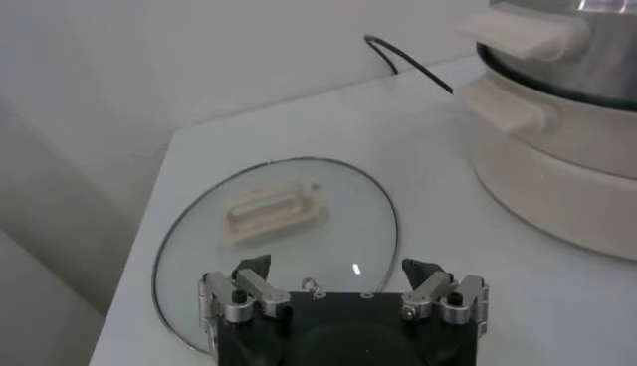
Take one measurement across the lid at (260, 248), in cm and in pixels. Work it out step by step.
Physical size ≈ 28.3 cm
Endpoints: (152, 287), (391, 202)
Size in pixels = √((391 - 152)² + (287 - 202)²) = 254 px
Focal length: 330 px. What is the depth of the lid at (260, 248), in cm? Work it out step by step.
Distance from the camera = focal length · physical size / size in pixels = 330 · 28.3 / 254 = 36.8 cm
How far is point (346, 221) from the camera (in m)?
0.37
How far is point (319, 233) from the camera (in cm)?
36.5
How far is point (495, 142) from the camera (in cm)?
33.5
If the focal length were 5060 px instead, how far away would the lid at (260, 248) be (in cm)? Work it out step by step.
Distance from the camera = focal length · physical size / size in pixels = 5060 · 28.3 / 254 = 563.8 cm
